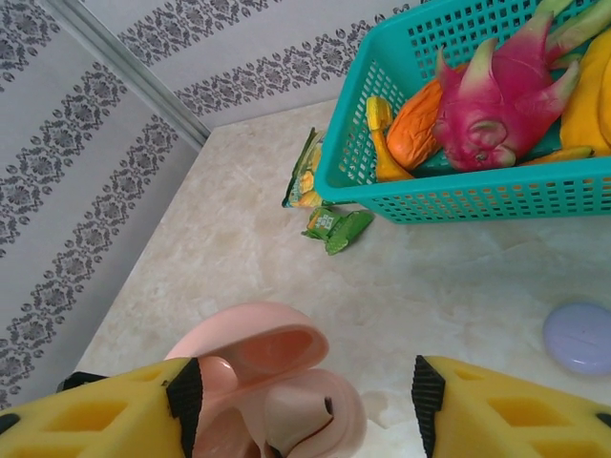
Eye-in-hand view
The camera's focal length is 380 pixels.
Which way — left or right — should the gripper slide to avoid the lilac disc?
left
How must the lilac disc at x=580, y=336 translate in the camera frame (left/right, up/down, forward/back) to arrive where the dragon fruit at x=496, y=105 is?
3.1 centimetres to the left, 17.5 centimetres up and 5.1 centimetres forward
